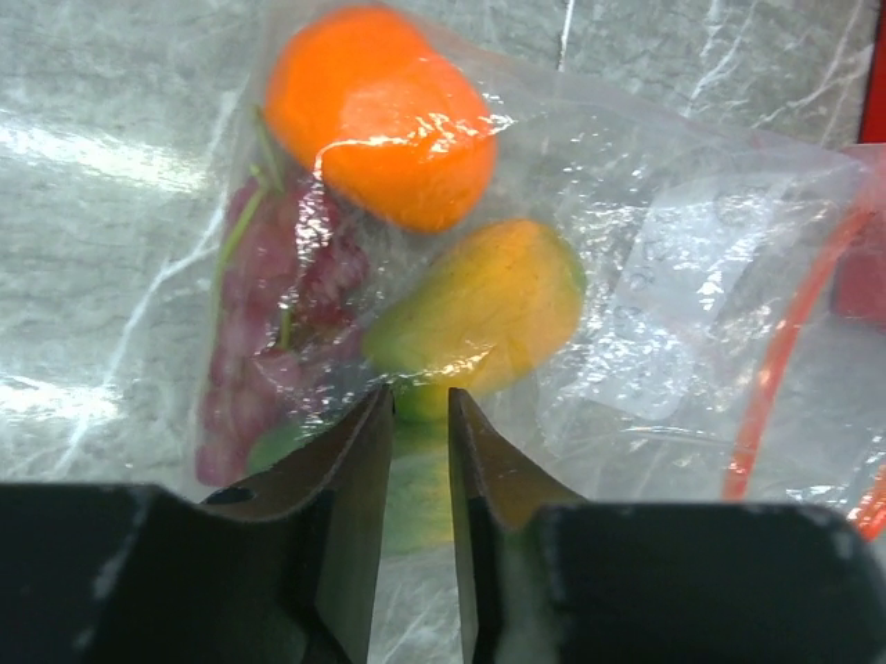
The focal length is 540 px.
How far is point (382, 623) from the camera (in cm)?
27.6
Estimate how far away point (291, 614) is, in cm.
6.9
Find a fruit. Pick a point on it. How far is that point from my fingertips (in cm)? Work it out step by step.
Where the fingertips would meet: at (419, 400), depth ≈ 14.9 cm
Fruit: at (377, 114), depth ≈ 16.6 cm
Forward = object depth − fingertip depth = 16.6 − 14.9 = 1.7 cm
Right of the fingertips ≈ -1.4 cm
Down from the fingertips ≈ -8.6 cm
Distance = √(forward² + right² + down²) = √(1.7² + (-1.4)² + (-8.6)²) = 8.9 cm
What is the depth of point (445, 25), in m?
0.24
